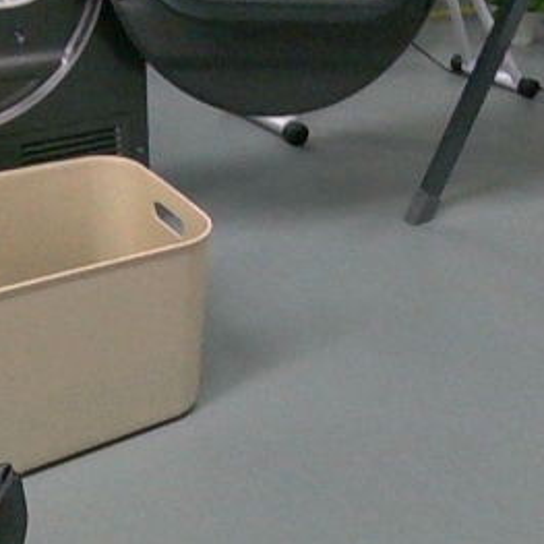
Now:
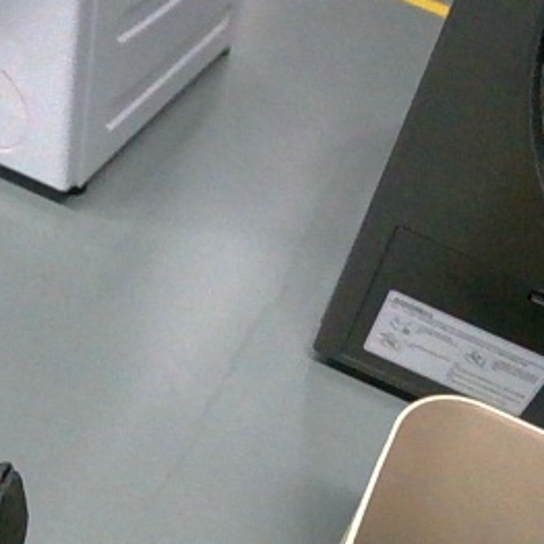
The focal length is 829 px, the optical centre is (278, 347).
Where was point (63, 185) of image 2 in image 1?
out of view
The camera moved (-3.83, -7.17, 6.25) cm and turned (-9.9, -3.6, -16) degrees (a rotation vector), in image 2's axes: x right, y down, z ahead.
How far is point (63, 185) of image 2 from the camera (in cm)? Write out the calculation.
Same point in image 1: out of view, so can't triangulate
Depth ~ 95.4 cm
